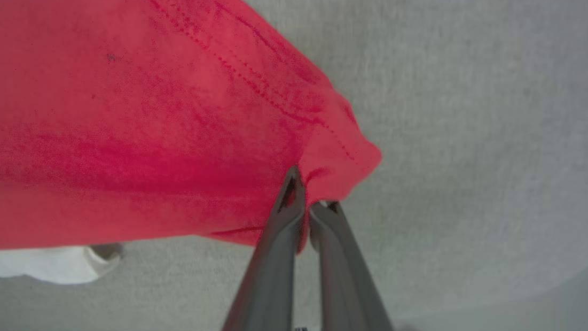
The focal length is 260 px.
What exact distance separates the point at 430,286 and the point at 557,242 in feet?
0.258

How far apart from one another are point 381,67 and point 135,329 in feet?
0.674

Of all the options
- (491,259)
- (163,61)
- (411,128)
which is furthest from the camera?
(491,259)

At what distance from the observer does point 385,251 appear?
0.480 feet

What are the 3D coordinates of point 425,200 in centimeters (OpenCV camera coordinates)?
(7.1, 1.9, 13.8)

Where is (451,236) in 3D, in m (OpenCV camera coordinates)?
(0.089, 0.040, 0.145)

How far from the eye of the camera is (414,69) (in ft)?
0.394

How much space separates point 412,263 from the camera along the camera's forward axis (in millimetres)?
150

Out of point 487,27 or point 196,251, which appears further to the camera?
point 196,251

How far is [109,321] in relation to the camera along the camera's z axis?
6.27 inches

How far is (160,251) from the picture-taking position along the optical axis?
14.5 centimetres

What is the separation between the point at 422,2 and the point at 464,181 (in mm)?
91

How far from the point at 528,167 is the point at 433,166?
0.174 ft

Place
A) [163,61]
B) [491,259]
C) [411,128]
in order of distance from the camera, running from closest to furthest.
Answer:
[163,61] → [411,128] → [491,259]

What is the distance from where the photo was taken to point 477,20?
10.8 centimetres

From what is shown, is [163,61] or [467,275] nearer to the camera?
[163,61]

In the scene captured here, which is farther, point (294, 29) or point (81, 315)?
point (81, 315)

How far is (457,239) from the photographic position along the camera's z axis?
5.74 inches

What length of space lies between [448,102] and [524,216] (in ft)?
0.275

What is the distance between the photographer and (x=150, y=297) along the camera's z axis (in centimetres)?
15.4

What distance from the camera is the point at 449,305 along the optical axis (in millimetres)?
160

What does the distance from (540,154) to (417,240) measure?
0.079 meters

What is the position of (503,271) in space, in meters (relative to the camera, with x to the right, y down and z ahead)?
(0.126, 0.064, 0.151)
